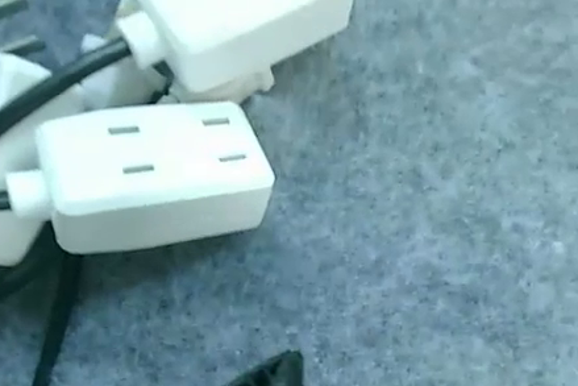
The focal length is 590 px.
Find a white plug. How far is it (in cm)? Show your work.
Position in the image: (146, 177)
Endpoints: (10, 194), (265, 160)
Span in pixels = √((265 - 10)² + (194 - 160)²) = 257 px
Physical span ≈ 5.6 cm
Depth = focal length × physical span / span in pixels = 590 × 5.6 / 257 = 12.9 cm
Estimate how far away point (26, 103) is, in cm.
13.2
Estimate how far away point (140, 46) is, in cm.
13.7
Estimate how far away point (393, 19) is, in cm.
17.4
